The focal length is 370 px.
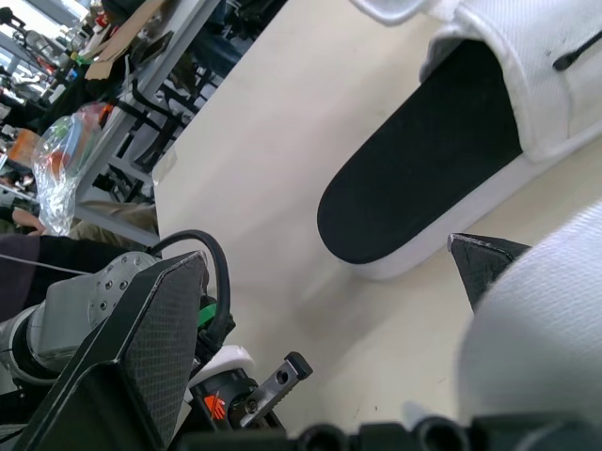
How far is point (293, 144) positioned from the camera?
34.0cm

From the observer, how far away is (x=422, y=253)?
0.644ft

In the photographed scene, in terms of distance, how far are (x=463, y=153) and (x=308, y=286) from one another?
123 mm

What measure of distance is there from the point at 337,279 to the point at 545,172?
12.4 centimetres

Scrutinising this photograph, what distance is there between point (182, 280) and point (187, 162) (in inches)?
17.91

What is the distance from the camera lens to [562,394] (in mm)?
63

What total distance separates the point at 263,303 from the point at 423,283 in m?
0.122

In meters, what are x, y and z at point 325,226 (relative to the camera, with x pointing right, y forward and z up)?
(0.016, 0.235, 0.000)

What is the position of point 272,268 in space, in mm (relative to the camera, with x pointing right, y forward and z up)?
(-22, 278, -32)

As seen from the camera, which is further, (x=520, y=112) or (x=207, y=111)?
(x=207, y=111)

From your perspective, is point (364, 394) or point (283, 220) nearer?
point (364, 394)

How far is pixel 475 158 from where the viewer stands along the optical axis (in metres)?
0.183

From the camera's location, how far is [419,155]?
0.207 meters

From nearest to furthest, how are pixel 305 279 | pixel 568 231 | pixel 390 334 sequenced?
pixel 568 231 → pixel 390 334 → pixel 305 279

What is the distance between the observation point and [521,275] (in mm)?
72

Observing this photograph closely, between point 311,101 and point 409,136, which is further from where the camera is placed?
point 311,101

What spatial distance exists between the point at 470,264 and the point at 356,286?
0.124 meters

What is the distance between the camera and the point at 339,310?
0.216 meters

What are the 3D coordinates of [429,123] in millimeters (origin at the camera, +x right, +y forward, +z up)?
(74, 212, 59)

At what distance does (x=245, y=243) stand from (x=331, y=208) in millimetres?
110

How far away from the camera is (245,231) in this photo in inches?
12.92

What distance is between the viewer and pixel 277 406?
0.217 m

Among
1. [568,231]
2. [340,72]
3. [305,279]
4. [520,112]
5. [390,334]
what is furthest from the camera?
[340,72]
